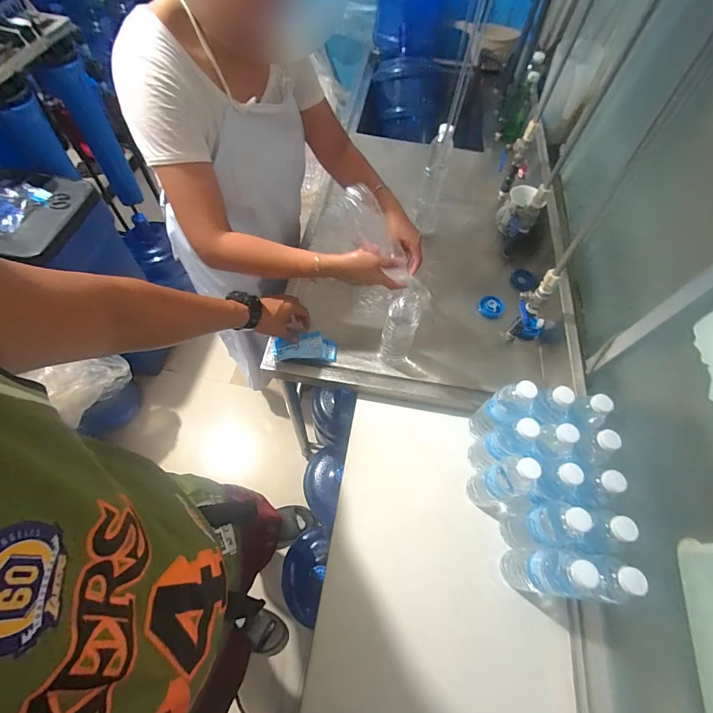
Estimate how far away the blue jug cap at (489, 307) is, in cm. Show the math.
Edge pixels: (476, 307), (504, 307)
Actual size: about 6.8 cm
Apparent size = 504 - 476 = 28 px
Focal length: about 360 px
Depth = focal length * actual size / apparent size = 360 * 6.8 / 28 = 87.4 cm
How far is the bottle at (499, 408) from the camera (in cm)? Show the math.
Edge pixels: (469, 422), (538, 391)
Actual size: about 14.2 cm
Apparent size = sqrt((538 - 469)^2 + (422 - 391)^2) = 76 px
Depth = focal length * actual size / apparent size = 360 * 14.2 / 76 = 67.3 cm
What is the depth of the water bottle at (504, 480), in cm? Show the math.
Edge pixels: (469, 497), (540, 465)
Actual size: about 13.7 cm
Apparent size = sqrt((540 - 469)^2 + (497 - 465)^2) = 78 px
Depth = focal length * actual size / apparent size = 360 * 13.7 / 78 = 63.2 cm
